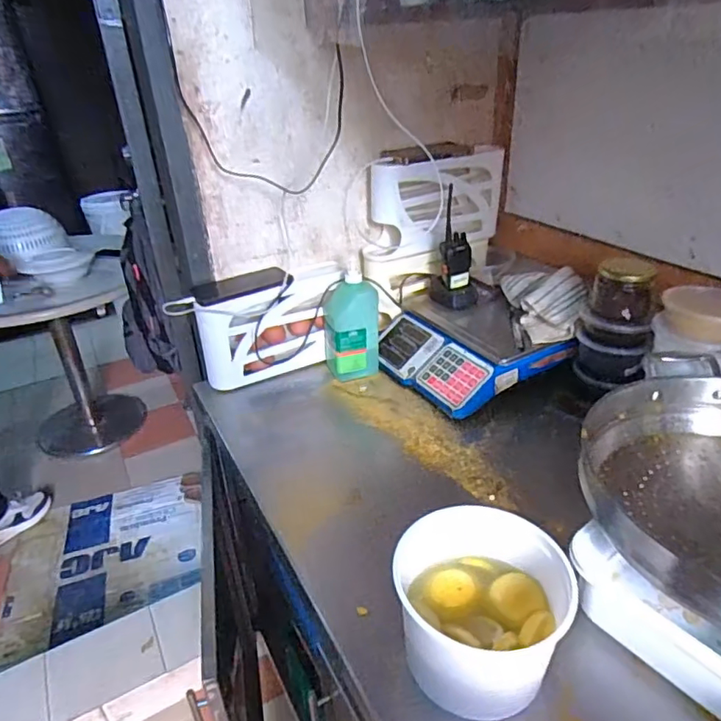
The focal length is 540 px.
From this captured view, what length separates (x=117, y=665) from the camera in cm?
129.5

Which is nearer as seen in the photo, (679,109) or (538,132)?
(679,109)

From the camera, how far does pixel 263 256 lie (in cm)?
98.8

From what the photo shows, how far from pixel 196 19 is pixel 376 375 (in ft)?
2.041

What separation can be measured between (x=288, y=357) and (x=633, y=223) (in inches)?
25.20

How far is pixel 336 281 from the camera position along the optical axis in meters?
1.023

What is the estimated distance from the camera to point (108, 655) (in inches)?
51.51

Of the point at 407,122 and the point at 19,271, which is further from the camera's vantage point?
the point at 19,271

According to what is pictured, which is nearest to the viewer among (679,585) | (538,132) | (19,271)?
(679,585)

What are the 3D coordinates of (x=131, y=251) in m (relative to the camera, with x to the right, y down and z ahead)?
(-0.685, -0.326, 1.626)

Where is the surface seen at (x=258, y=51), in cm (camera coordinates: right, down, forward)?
(-15.6, -47.2, 83.3)

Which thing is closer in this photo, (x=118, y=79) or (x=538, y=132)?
(x=118, y=79)

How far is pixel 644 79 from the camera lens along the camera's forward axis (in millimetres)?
781

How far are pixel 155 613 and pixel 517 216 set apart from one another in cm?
127.7

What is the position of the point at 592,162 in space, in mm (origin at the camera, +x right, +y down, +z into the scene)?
(391, -334, 918)

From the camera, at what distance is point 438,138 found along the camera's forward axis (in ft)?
3.479

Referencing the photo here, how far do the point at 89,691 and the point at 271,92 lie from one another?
4.409 ft

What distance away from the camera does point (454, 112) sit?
3.442 ft

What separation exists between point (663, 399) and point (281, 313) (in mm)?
619

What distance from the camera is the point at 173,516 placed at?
1847 millimetres

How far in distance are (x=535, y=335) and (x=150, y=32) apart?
0.732 metres

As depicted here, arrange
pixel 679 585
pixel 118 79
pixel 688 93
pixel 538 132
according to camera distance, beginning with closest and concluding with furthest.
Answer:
pixel 679 585
pixel 688 93
pixel 118 79
pixel 538 132

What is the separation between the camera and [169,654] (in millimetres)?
1322
